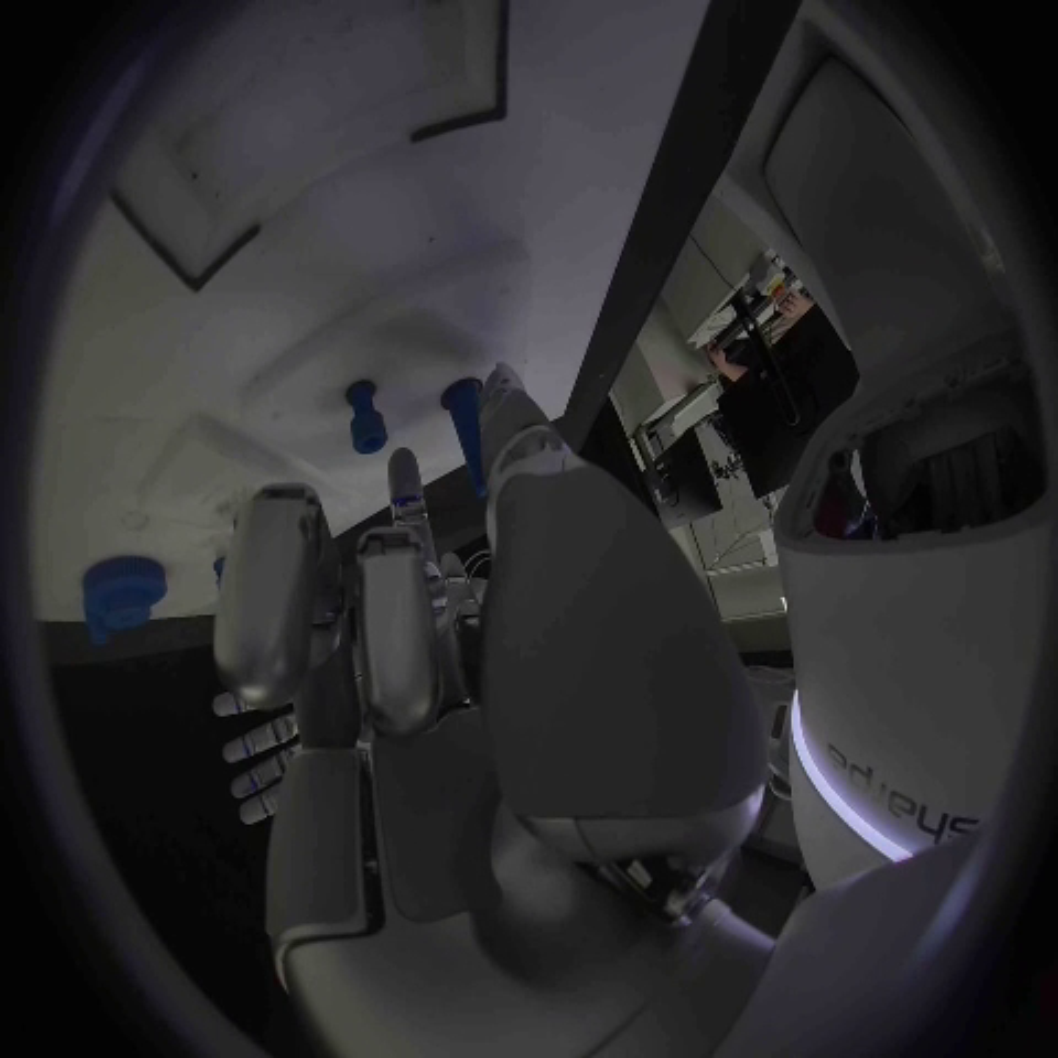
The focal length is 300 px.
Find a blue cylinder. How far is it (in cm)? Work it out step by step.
Pixel: (369, 428)
Edge pixels: (358, 383), (372, 452)
Apparent size = sqrt((372 - 358)**2 + (452 - 383)**2) = 70 px
Real size ~ 2.2 cm
Depth = focal length * real size / apparent size = 300 * 2.2 / 70 = 9.4 cm
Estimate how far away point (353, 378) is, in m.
0.094
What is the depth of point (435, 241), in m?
0.071
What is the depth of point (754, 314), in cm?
69.5
